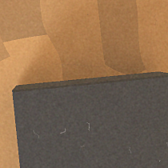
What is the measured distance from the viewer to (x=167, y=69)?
0.640ft

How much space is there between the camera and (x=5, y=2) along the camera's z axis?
18.5 centimetres

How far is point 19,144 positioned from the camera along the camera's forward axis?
0.162 metres

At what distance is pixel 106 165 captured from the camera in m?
0.166

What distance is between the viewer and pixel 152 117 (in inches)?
6.55
